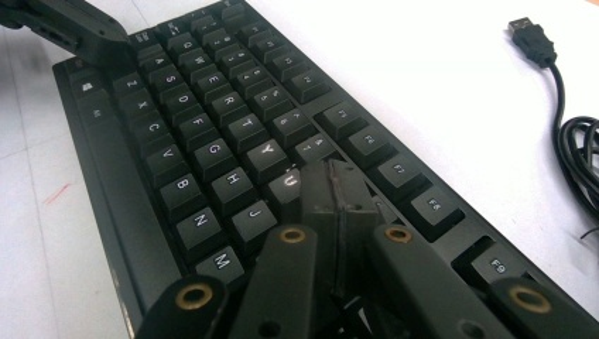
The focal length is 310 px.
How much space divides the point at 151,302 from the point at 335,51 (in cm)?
17.6

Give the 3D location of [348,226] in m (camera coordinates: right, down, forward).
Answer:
(0.012, 0.015, 0.077)

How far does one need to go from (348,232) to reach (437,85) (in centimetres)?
14.6

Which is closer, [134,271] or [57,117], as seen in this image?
[134,271]

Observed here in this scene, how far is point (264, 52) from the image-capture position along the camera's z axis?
0.563 feet

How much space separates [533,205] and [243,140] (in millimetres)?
136

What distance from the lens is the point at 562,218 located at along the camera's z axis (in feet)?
0.448

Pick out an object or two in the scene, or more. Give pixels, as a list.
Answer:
- black USB cable (533, 44)

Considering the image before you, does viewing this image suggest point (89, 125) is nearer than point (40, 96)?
Yes

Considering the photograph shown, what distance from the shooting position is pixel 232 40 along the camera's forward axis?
180mm

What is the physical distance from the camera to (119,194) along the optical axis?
0.420ft

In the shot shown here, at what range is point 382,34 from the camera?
214 millimetres

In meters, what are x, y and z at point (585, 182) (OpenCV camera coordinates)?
(0.130, 0.006, 0.139)

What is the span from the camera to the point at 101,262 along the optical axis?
12.9 centimetres

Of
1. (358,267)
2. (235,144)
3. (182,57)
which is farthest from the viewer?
(182,57)

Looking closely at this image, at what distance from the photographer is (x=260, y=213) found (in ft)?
0.384

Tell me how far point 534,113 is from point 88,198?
0.240 meters

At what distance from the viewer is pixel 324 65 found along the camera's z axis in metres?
0.196
